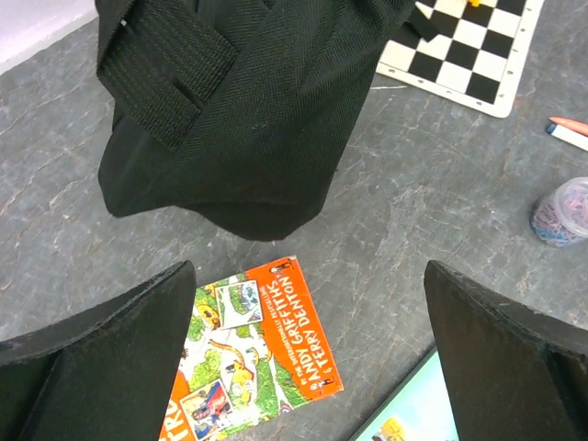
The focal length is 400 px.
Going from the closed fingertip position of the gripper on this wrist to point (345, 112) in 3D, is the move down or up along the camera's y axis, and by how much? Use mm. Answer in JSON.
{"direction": "up", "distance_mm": 68}

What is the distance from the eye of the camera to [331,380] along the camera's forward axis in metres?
0.350

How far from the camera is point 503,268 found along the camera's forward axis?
402mm

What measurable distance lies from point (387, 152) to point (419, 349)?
0.215 m

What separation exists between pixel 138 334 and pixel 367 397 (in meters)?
0.317

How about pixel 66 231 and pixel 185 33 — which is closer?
pixel 185 33

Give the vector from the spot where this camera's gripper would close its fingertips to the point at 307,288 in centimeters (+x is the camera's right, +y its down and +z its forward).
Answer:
(0.7, 4.5, 22.2)

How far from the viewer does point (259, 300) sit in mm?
370

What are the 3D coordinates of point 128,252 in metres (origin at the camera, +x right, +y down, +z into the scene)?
(-0.169, 0.033, 0.415)

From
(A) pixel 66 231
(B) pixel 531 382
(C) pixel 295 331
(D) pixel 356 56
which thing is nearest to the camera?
(B) pixel 531 382

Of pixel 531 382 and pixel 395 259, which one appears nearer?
pixel 531 382

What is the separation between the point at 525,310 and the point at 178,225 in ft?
1.229

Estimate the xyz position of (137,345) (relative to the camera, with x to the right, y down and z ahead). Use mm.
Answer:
(-39, 32, 102)

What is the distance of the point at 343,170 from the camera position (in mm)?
439

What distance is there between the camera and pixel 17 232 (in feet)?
1.391

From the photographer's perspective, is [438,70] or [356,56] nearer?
[356,56]

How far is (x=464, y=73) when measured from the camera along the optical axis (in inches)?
18.79

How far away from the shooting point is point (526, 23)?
0.501 meters

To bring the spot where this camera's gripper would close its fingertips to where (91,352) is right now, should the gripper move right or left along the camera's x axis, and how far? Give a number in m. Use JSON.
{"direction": "left", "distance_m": 0.047}

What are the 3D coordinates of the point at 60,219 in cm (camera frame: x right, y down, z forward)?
(-24.5, -0.1, 42.7)

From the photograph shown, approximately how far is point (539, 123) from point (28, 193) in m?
0.583

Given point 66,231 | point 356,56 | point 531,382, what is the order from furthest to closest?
point 66,231 → point 356,56 → point 531,382

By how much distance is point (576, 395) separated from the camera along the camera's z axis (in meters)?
0.062

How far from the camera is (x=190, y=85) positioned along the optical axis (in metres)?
0.167

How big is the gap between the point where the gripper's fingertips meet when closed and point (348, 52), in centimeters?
9.1

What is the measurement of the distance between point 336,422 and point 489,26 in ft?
1.664

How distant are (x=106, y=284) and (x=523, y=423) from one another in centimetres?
40.3
